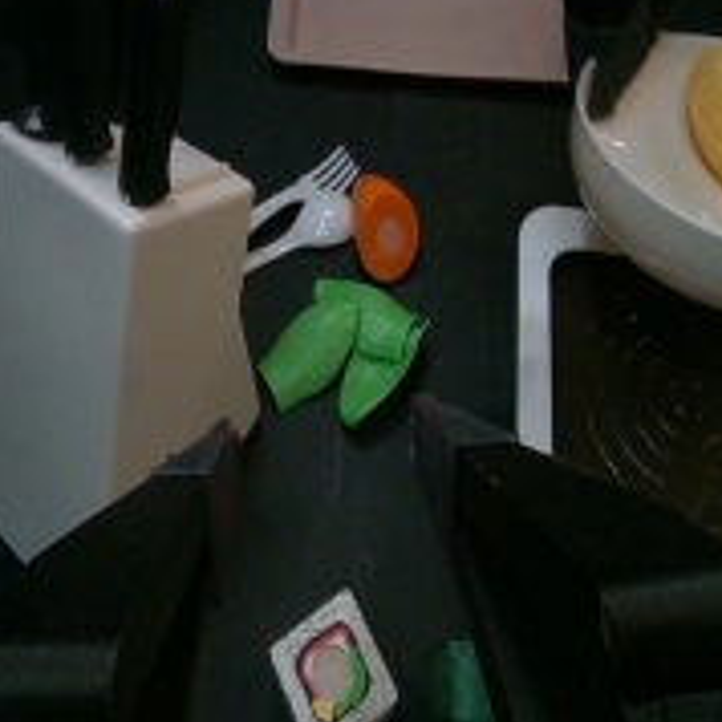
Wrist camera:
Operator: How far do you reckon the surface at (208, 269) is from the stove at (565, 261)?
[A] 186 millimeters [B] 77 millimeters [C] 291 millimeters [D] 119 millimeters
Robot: A
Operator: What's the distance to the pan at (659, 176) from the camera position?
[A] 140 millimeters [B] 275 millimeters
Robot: B
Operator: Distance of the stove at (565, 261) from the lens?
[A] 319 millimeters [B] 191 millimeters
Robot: A
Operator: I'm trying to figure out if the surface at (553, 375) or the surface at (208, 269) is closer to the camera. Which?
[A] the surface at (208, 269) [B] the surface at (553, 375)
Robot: A
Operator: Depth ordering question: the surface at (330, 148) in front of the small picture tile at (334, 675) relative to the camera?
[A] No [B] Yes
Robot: A
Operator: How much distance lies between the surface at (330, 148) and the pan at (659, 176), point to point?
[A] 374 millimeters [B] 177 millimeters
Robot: B
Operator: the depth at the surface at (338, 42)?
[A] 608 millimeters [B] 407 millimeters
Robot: B
